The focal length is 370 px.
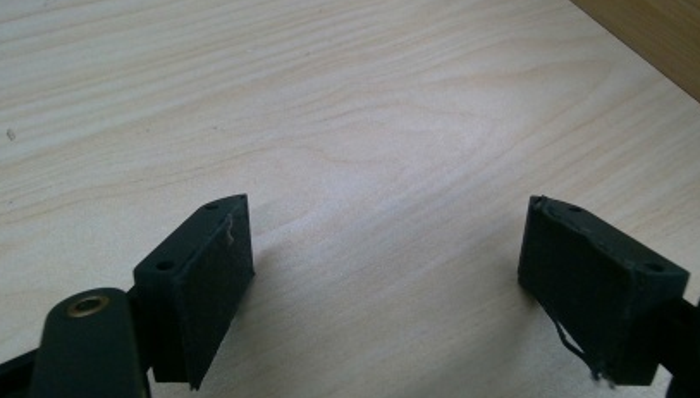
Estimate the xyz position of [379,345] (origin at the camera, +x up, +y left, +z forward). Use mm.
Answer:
(-36, -7, 92)

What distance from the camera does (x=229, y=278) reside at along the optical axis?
81 mm

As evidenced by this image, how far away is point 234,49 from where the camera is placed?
0.148 m

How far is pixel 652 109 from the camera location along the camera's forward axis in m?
0.129

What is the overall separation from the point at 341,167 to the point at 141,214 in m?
0.062

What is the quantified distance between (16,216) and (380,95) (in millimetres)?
121

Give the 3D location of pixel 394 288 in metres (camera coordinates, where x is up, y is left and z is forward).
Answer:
(-0.024, -0.012, 0.099)

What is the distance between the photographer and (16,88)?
0.457ft

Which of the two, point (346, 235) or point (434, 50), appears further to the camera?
point (434, 50)

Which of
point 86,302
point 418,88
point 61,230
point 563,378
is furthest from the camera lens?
point 418,88

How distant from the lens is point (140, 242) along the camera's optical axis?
0.108m

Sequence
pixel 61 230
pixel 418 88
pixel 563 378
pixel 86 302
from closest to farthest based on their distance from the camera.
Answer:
pixel 86 302 → pixel 563 378 → pixel 61 230 → pixel 418 88

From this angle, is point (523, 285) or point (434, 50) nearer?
point (523, 285)

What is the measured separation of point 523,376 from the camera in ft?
0.289

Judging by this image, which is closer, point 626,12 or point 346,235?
point 346,235

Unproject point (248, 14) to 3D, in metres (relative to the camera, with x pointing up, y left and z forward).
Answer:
(0.078, 0.043, 0.159)

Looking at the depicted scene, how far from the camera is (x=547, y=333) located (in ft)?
0.304

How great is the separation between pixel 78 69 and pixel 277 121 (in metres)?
0.084

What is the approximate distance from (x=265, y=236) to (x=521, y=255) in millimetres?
70

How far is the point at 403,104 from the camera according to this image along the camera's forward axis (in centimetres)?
13.2

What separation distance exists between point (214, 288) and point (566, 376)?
84 mm

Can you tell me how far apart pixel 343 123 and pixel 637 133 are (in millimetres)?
99

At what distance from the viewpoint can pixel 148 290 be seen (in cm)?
6.3
